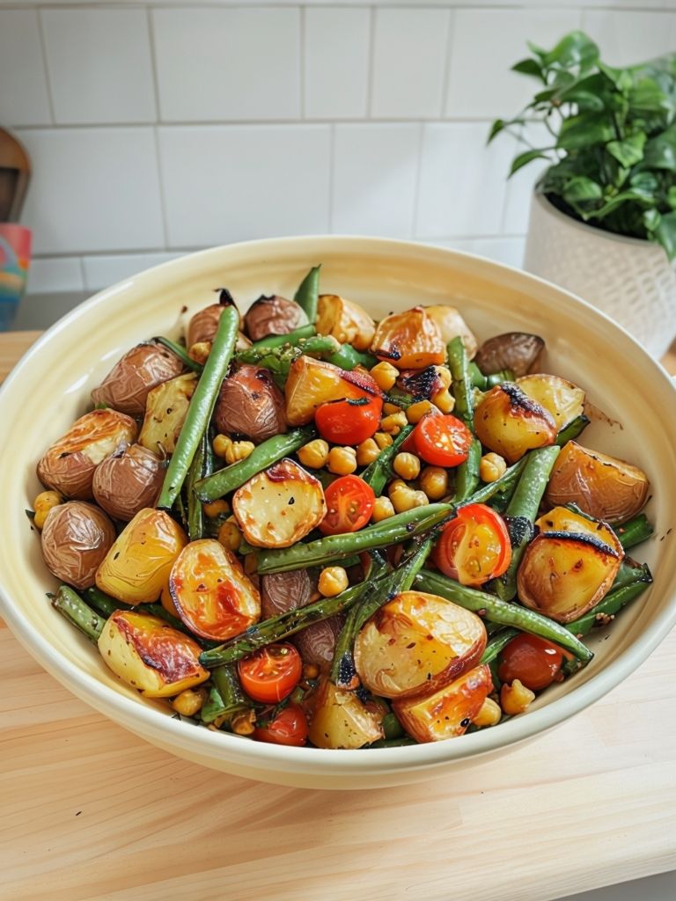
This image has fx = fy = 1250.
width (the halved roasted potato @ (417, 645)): 3.8 centimeters
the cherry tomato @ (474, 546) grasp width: 2.8 centimeters
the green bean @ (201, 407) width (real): 1.0 centimeters
